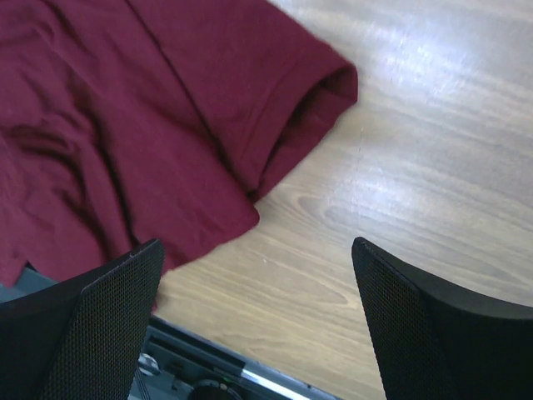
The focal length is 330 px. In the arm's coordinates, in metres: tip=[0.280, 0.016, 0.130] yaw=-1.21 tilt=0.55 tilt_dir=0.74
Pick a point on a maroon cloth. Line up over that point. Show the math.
Maroon cloth: at (154, 116)
Going straight down, the gripper lands at: (294, 174)
Gap right in the image: about -0.107 m
Gap up in the image: about 0.046 m
Image right, in the arm's axes = (cos(yaw), sin(yaw)) = (cos(-1.21), sin(-1.21)) = (0.353, -0.936)
Image up, in the arm's axes = (-sin(yaw), cos(yaw)) = (0.936, 0.353)
Move = gap right * image right + gap up * image up = -0.107 * (0.353, -0.936) + 0.046 * (0.936, 0.353) = (0.005, 0.116) m
Goal = tip + move = (0.280, 0.016) + (0.005, 0.116) = (0.285, 0.132) m
Distance to move = sqrt(0.005^2 + 0.116^2) = 0.116 m
Lined up before moving (within 0.02 m)? 0.116 >= 0.02, so no
